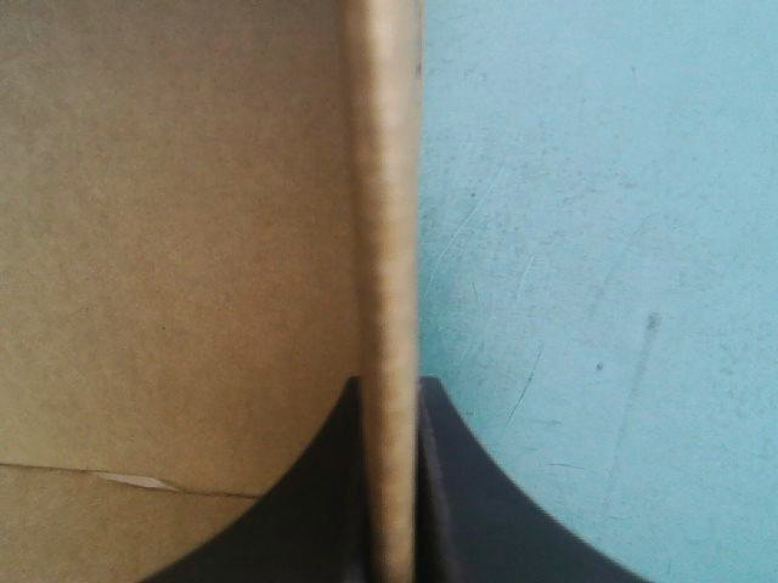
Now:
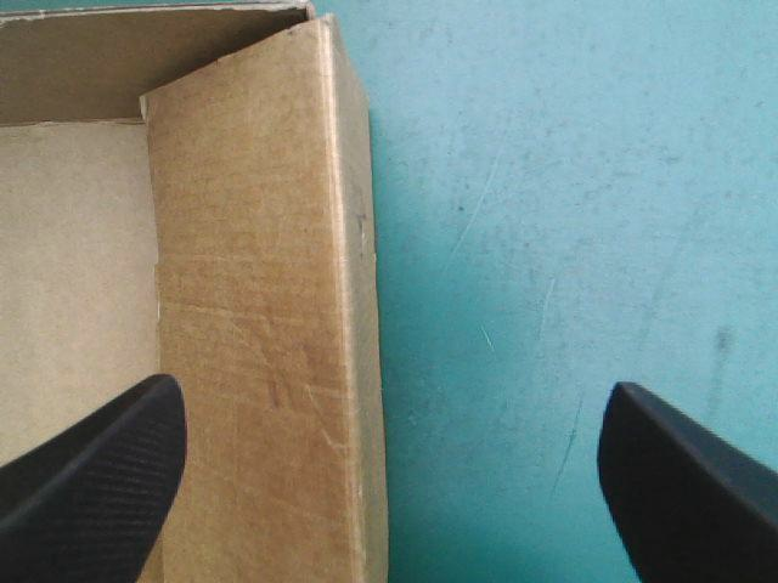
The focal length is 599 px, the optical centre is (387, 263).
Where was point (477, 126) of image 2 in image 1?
[494, 140]
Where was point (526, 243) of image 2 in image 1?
[517, 227]
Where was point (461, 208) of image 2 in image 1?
[473, 194]
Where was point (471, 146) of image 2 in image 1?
[487, 152]
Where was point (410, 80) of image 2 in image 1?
[451, 101]
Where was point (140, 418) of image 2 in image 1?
on the gripper
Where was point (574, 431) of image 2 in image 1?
[532, 374]
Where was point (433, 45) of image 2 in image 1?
[472, 80]
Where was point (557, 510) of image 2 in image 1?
[510, 435]
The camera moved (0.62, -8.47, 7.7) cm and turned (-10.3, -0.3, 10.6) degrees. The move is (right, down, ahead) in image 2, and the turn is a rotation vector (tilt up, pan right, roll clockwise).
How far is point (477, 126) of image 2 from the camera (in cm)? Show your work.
Same point in image 1: (494, 140)
Lens distortion: small
Corrected for the turn = (494, 140) rotated by (10.3, 0.3, -10.6) degrees = (467, 3)
Shift in y = 3 − 126 = -123 px
Pixels from centre = 3 − 263 = -260 px
Depth = (focal length × move down − pixels from centre × move ahead) / shift = (599 × (-8.47) − (-260) × 7.7) / (-123) = (-5073.53 − (-2002)) / (-123) = -3071.53 / (-123) = 25.0 cm
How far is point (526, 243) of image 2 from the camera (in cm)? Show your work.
Same point in image 1: (517, 227)
Lens distortion: small
Corrected for the turn = (517, 227) rotated by (10.3, 0.3, -10.6) degrees = (505, 92)
Shift in y = 92 − 243 = -151 px
Pixels from centre = 92 − 263 = -171 px
Depth = (focal length × move down − pixels from centre × move ahead) / shift = (599 × (-8.47) − (-171) × 7.7) / (-151) = (-5073.53 − (-1316.7)) / (-151) = -3756.83 / (-151) = 24.9 cm
